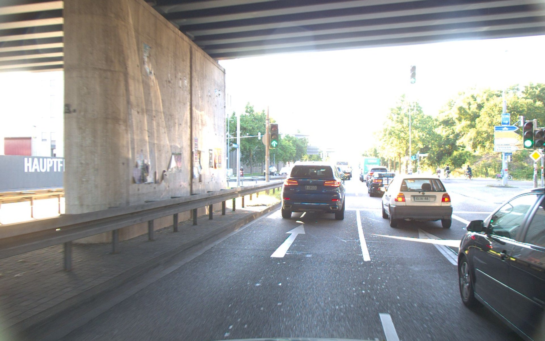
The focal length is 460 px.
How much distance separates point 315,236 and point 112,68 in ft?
18.5

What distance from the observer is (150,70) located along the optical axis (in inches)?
388

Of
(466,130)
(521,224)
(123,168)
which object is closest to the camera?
(521,224)

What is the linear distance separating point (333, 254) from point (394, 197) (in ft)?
15.6

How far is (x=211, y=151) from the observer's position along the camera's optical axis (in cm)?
1438

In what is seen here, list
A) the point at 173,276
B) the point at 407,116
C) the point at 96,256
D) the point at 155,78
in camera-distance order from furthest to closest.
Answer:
1. the point at 407,116
2. the point at 155,78
3. the point at 96,256
4. the point at 173,276

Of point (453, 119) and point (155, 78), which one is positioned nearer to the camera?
point (155, 78)

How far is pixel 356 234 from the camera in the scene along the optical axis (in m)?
11.1

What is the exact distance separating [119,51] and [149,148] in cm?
207

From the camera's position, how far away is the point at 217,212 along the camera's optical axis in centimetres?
1461

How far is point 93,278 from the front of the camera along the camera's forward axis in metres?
5.74

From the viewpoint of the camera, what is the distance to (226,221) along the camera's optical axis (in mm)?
12103

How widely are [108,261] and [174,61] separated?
6.00 meters

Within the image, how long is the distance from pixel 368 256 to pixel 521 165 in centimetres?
5686

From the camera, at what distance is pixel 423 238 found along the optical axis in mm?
10659

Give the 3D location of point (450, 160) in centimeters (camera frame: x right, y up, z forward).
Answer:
(2705, 105, 7140)

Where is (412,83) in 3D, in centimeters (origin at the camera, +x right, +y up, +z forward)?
(629, 371, 2126)

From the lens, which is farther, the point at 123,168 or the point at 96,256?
the point at 123,168

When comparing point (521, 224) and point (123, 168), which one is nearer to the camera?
point (521, 224)

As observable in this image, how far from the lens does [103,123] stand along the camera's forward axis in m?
8.38

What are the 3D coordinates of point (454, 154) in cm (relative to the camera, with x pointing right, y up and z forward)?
(2753, 201, 7128)

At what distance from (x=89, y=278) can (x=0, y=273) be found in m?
1.25

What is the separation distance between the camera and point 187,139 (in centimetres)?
1219
